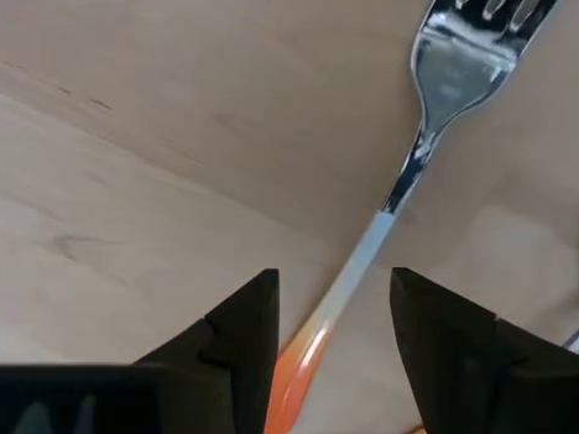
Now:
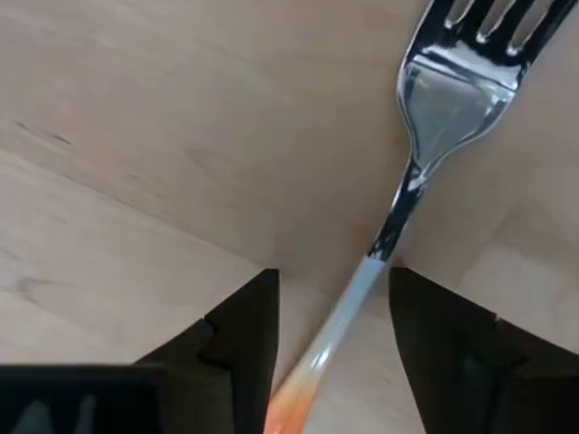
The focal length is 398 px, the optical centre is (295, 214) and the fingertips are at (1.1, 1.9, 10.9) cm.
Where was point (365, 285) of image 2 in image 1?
[377, 240]
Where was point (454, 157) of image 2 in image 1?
[459, 123]
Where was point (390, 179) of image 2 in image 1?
[401, 142]
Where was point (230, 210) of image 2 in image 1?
[252, 170]
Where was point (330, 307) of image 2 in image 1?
[341, 264]
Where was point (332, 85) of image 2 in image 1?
[351, 58]
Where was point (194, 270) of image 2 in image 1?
[218, 225]
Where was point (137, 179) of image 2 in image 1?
[168, 142]
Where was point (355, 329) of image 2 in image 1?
[365, 283]
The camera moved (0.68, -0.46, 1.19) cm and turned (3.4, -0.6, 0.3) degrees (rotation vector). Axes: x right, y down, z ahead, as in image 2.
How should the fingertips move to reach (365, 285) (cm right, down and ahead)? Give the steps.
Match in image 1: (377, 240)
Lens distortion: small
Without the rotation = (377, 240) rotated by (-3.4, 0.6, -0.3) degrees = (382, 263)
Disparity in y = 263 - 285 = -22 px
Pixels from centre = 263 - 214 = 49 px
Depth = (focal length * move down - pixels from centre * move ahead) / disparity = (398 * (-0.46) - 49 * 1.19) / (-22) = (-183.08 - 58.31) / (-22) = -241.39 / (-22) = 11.0 cm
Right of the camera = (x - centre x) * depth / focal length = (365 - 295) * 11.0 / 398 = 1.9 cm
Down from the camera = (y - centre y) * depth / focal length = (285 - 214) * 11.0 / 398 = 2.0 cm
From the fingertips = (right, down, depth) - fingertips = (1.9, 2.0, 11.0) - (1.1, 1.9, 10.9) = (0.8, 0.1, 0.1) cm
Would the fingertips close on that exact spot? yes
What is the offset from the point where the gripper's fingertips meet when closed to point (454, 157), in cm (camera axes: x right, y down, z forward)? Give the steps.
Match in image 1: (459, 123)
Lens distortion: small
Without the rotation = (459, 123) rotated by (-3.4, 0.6, -0.3) degrees = (462, 146)
Disparity in y = 146 - 157 = -11 px
Pixels from centre = 146 - 214 = -68 px
Depth = (focal length * move down - pixels from centre * move ahead) / disparity = (398 * (-0.46) - (-68) * 1.19) / (-11) = (-183.08 - (-80.92)) / (-11) = -102.16 / (-11) = 9.3 cm
Right of the camera = (x - centre x) * depth / focal length = (454 - 295) * 9.3 / 398 = 3.7 cm
Down from the camera = (y - centre y) * depth / focal length = (157 - 214) * 9.3 / 398 = -1.3 cm
From the fingertips = (right, down, depth) - fingertips = (3.7, -1.3, 9.3) - (1.1, 1.9, 10.9) = (2.6, -3.2, -1.6) cm
Would the fingertips close on that exact spot? no
